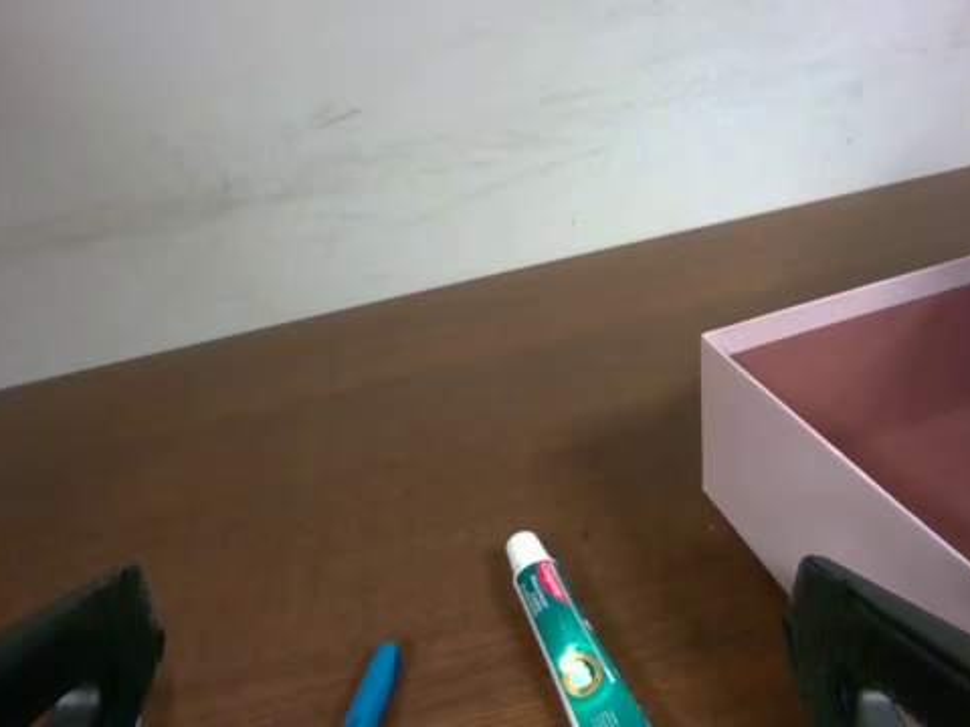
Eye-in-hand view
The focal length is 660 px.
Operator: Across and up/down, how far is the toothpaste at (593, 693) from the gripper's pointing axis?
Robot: Go 4.2 cm right and 13.7 cm down.
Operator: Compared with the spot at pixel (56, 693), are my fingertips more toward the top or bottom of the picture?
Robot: The fingertips are closer to the top edge than the spot at pixel (56, 693).
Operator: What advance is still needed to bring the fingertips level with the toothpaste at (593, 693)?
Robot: I'd say 8.8 cm.
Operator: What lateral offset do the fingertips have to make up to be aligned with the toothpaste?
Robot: About 4.2 cm right, I think.
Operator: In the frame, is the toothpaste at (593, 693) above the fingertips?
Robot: No.
